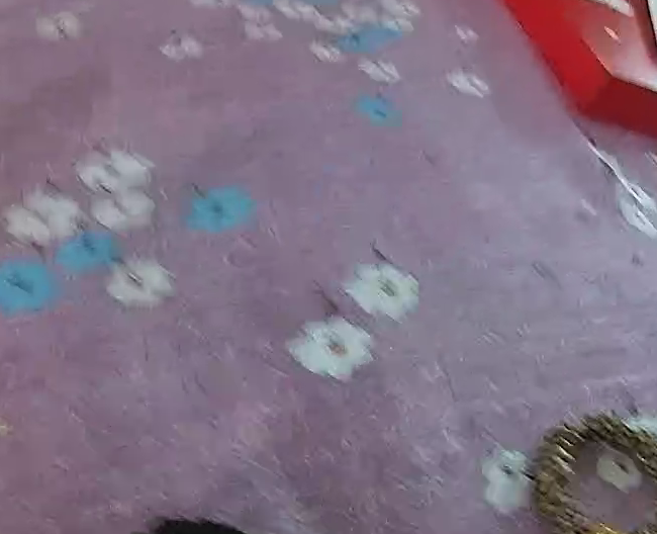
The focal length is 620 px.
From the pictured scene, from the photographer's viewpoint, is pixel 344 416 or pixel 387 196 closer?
pixel 344 416

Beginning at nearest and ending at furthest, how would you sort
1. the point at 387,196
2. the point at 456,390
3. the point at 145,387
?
the point at 145,387 → the point at 456,390 → the point at 387,196

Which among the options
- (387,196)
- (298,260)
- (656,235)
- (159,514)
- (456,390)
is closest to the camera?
(159,514)

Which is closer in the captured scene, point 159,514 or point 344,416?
point 159,514

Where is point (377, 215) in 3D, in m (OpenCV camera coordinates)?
(0.019, -0.021, 0.253)

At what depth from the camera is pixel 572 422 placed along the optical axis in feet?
0.65

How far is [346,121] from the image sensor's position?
0.29 metres

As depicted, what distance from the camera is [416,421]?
191 mm

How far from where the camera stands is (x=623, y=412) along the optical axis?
0.21m

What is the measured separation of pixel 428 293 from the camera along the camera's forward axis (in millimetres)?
229

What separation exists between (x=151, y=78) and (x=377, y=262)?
0.15 meters

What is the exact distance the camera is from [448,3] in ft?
1.43

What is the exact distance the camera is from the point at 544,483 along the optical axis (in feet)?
0.59

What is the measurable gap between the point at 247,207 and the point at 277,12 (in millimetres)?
184

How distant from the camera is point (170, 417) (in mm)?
175

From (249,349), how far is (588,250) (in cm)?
16.7

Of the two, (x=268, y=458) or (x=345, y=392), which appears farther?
(x=345, y=392)

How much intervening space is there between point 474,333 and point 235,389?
0.295ft

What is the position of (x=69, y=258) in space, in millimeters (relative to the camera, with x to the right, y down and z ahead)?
(-92, -7, 207)

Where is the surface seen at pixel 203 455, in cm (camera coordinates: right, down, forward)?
(-3.6, 5.2, 16.9)

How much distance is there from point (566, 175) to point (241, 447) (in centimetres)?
22.7

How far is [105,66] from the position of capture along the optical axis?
0.29 m

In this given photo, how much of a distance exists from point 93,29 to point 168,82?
7.6 cm
